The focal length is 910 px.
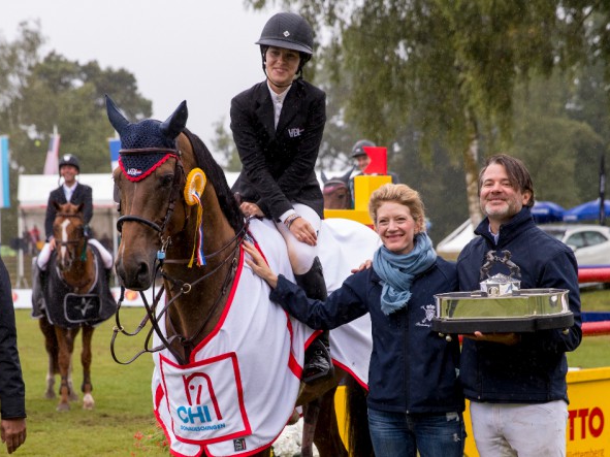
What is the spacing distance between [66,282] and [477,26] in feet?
31.2

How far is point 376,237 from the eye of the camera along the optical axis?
616 cm

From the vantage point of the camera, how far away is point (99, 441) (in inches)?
341

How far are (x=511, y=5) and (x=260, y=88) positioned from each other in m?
12.2

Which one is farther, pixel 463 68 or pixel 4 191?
pixel 4 191

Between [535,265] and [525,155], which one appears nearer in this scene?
[535,265]

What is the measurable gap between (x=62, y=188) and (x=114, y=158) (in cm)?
756

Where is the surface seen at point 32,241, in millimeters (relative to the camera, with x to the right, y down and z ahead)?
(-9809, 483, 32679)

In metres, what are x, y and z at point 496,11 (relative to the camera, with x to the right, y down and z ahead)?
(3.42, -3.86, 16.21)

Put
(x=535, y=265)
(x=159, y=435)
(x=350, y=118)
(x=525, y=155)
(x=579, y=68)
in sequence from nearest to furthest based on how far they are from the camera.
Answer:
(x=535, y=265)
(x=159, y=435)
(x=579, y=68)
(x=350, y=118)
(x=525, y=155)

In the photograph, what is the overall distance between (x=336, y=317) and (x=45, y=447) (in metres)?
5.04

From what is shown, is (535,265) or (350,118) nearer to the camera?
(535,265)

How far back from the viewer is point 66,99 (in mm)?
55644

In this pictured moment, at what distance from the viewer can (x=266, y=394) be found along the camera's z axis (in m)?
4.46

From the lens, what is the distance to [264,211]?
16.5 ft

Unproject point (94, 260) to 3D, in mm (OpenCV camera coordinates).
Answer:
(-2571, 391, 11091)

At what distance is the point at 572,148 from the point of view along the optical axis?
5036 centimetres

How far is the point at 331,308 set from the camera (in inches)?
175

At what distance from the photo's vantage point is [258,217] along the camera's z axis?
499cm

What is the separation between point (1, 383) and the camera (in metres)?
3.95

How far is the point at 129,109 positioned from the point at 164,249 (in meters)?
65.7

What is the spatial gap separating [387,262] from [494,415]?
82cm

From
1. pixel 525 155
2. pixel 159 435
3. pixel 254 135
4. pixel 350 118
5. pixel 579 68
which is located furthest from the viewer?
pixel 525 155
